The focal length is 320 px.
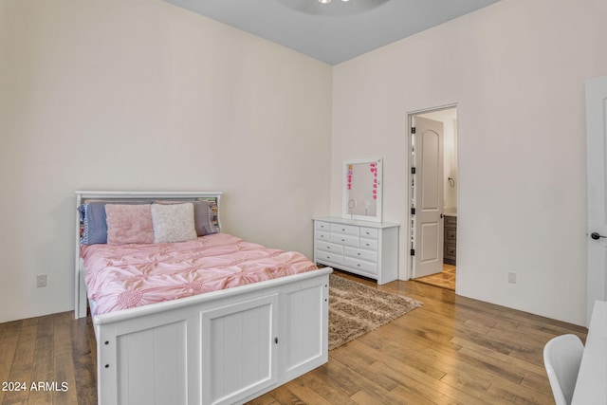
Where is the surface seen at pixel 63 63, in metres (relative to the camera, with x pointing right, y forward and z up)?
(-2.19, 2.91, 1.27)

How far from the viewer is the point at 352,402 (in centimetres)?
179

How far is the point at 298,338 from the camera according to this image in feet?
6.67

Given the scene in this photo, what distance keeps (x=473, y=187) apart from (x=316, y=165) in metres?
2.28

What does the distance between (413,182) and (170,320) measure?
3.49 m

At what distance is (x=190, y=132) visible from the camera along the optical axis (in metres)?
3.69

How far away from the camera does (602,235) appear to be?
2.61m

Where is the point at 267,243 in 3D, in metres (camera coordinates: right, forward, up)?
(-0.49, 4.44, -0.57)

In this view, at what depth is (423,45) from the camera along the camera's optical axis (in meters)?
3.95

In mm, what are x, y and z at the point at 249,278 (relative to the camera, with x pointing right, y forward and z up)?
(-314, 1878, -445)

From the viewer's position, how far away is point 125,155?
3.26 metres

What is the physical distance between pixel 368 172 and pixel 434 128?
42.6 inches

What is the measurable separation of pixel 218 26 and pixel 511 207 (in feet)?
12.7

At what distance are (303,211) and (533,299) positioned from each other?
2956 millimetres

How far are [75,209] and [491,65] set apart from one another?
4403 mm

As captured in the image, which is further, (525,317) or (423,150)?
(423,150)

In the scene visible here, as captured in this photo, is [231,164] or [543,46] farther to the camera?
[231,164]

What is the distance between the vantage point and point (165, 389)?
5.03 ft

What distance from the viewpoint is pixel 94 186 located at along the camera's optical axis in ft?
10.1

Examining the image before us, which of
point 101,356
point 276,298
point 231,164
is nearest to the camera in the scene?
point 101,356

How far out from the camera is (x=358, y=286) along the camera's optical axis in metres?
3.86

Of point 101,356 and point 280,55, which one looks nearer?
point 101,356

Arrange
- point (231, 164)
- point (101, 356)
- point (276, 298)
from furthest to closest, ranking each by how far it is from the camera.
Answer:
point (231, 164) > point (276, 298) > point (101, 356)
